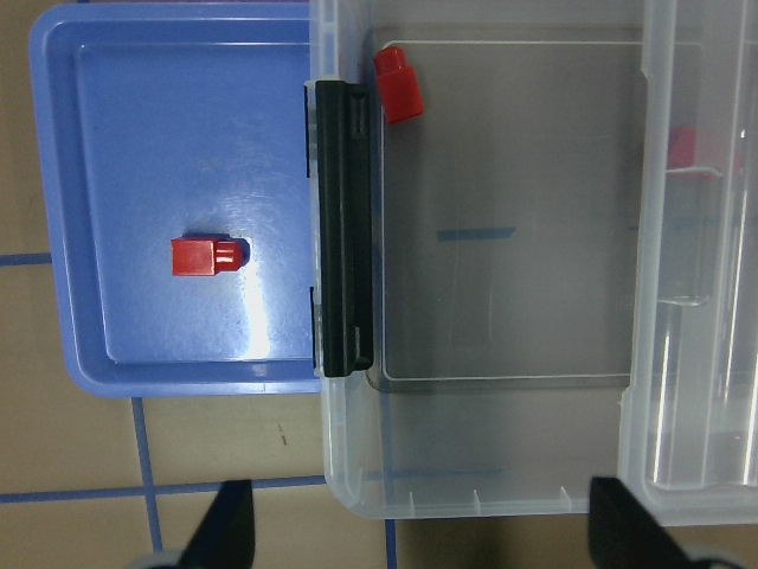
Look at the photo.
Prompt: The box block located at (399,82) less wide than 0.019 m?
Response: no

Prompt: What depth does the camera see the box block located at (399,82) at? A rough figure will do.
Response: 0.45 m

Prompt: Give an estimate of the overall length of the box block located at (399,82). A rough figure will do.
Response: 0.06 m

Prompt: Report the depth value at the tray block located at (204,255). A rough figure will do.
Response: 0.48 m

